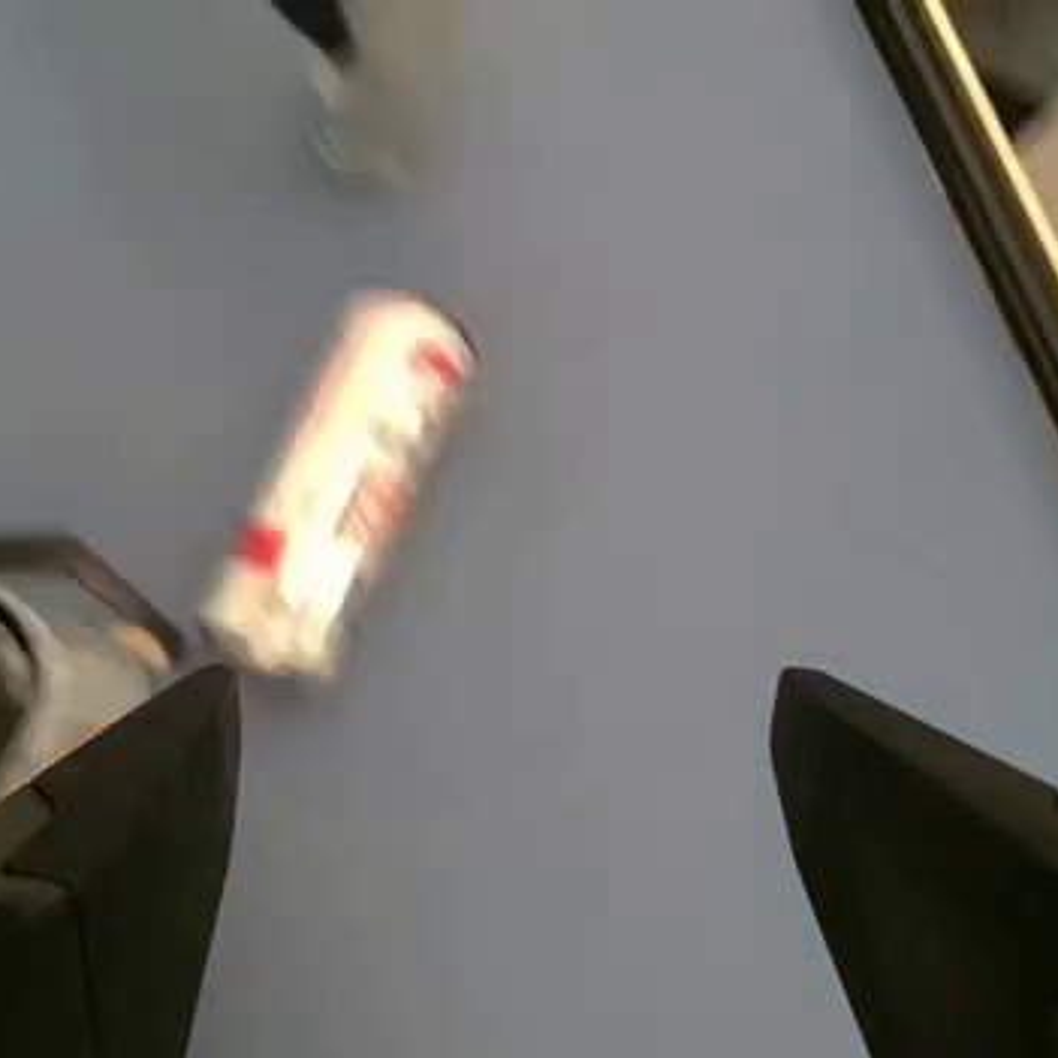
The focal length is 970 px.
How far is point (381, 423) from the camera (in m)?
0.376
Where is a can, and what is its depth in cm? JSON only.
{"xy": [387, 396], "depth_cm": 37.9}
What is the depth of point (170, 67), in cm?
45.6
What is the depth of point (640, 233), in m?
0.460
